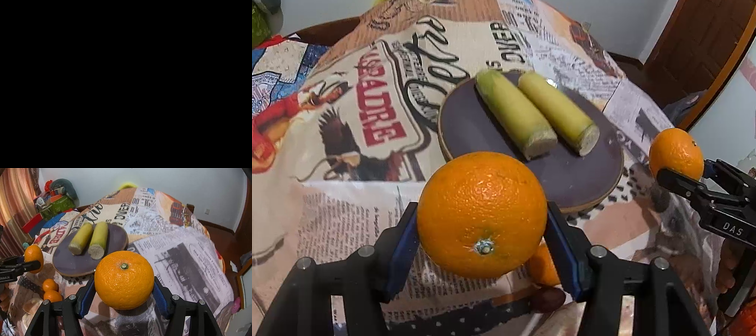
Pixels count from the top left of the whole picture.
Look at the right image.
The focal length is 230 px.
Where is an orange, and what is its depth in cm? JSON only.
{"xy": [482, 213], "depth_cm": 8.7}
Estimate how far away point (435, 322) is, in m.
0.113
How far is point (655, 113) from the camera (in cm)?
32.9
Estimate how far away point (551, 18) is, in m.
0.501
